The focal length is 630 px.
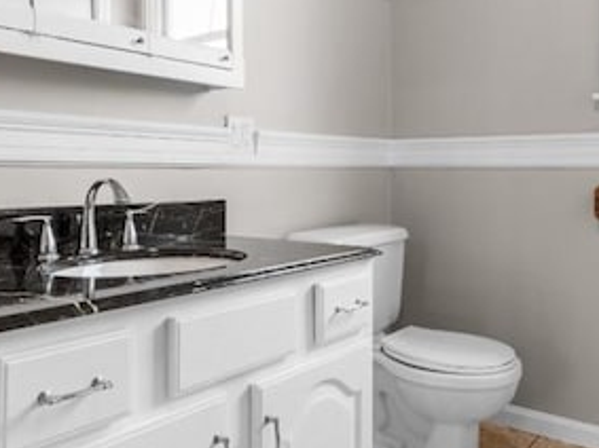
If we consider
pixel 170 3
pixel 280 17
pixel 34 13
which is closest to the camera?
pixel 34 13

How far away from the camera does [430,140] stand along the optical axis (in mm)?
2515

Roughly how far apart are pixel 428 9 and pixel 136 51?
1.40 m

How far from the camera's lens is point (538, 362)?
7.47 ft

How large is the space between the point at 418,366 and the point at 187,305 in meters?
1.00

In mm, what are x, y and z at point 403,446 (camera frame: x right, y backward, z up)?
(356, -2115, -750)

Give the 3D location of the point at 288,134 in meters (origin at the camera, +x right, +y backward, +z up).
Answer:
(-0.03, -2.13, 0.31)

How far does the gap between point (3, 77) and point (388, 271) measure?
1372 millimetres

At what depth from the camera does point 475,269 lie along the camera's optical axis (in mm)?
2407

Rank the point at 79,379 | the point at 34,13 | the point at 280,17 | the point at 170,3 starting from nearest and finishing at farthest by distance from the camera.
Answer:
the point at 79,379, the point at 34,13, the point at 170,3, the point at 280,17

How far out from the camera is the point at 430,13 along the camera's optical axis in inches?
97.9

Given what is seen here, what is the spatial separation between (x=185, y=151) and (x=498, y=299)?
1.32 metres

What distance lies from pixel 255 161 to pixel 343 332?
0.74 m

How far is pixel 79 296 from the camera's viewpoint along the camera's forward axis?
980mm

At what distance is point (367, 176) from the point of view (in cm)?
251

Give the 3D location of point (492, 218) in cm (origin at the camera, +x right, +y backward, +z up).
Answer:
(74, -235, 2)

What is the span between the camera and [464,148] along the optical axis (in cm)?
241

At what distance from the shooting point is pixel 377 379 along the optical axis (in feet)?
6.91

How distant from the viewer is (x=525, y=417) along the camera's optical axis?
91.1 inches

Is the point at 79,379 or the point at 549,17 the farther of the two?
the point at 549,17

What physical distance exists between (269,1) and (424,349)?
1.24m

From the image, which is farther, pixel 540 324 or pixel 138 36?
pixel 540 324
